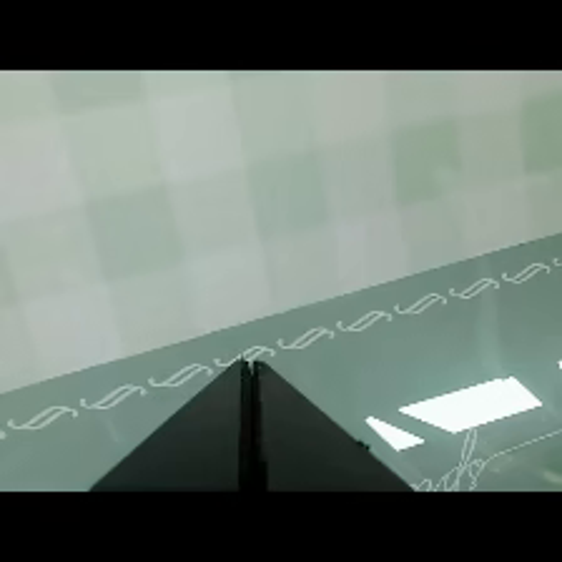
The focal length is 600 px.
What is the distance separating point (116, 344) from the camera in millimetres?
294

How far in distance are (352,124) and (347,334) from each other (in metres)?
0.111

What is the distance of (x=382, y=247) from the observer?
32.2 centimetres

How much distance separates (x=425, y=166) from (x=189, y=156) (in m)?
0.125

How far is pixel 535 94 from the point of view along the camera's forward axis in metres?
0.327

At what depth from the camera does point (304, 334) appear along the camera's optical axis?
0.321 metres

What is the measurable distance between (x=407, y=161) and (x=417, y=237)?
0.041 metres

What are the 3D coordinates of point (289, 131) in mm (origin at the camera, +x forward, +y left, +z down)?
(294, -14, -78)

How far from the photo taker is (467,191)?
32.8 cm

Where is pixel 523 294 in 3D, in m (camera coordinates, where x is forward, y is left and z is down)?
(0.353, -0.153, 0.002)

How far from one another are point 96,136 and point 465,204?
0.196 metres

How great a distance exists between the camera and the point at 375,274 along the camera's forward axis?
0.324 metres

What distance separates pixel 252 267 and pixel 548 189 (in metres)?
0.177

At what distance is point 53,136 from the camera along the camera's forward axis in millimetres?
266

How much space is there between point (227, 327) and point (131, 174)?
0.089m

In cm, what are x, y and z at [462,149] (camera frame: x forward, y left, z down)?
(32.2, -10.7, -7.6)

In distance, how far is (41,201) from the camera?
0.271 m

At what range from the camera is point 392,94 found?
0.304 metres
